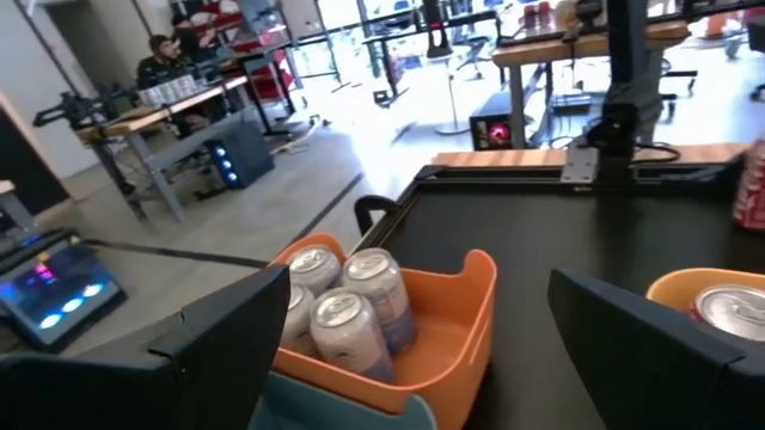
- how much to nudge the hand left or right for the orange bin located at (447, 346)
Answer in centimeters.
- 6.4 cm to the right.
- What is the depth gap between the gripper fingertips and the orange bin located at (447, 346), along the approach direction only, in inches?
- About 11.7 in, forward only.
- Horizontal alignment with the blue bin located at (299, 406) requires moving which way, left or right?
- The answer is left.
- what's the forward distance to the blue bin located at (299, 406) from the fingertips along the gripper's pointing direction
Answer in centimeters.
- 22.9 cm forward.
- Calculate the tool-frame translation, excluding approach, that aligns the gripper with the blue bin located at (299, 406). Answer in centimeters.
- Move 10.6 cm to the left and 28.1 cm down.
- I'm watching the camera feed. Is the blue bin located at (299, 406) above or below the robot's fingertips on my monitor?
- The blue bin located at (299, 406) appears below the robot's fingertips in the photo.
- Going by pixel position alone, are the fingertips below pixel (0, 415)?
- No.
